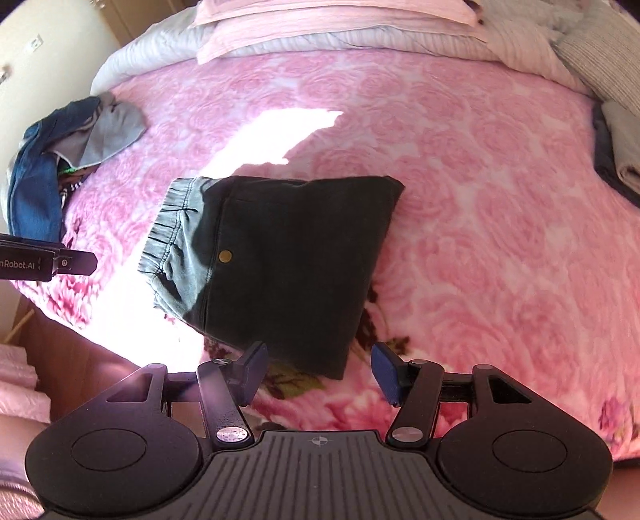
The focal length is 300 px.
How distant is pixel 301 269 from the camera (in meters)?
0.331

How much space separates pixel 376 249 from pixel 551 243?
0.280m

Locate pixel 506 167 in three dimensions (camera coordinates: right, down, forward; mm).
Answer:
(308, -181, 406)

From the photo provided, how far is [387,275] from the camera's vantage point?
1.156ft

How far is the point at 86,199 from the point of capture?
52.0 centimetres

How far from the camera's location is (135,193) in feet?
1.608

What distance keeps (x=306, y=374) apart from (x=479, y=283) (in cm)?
23.8

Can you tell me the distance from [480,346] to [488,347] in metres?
0.011

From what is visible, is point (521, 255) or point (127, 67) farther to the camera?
point (127, 67)

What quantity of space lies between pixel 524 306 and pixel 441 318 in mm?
120

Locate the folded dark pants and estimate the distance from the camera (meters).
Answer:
(291, 272), 0.333 meters

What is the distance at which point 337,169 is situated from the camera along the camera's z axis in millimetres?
441

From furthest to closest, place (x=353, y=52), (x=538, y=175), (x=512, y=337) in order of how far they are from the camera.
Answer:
(x=353, y=52) → (x=538, y=175) → (x=512, y=337)

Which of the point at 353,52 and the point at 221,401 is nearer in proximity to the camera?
the point at 221,401

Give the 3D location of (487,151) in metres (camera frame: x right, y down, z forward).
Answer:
(0.283, -0.215, 0.423)

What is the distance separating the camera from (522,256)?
344 mm

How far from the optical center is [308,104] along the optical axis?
1.681 feet

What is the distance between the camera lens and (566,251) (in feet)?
1.098
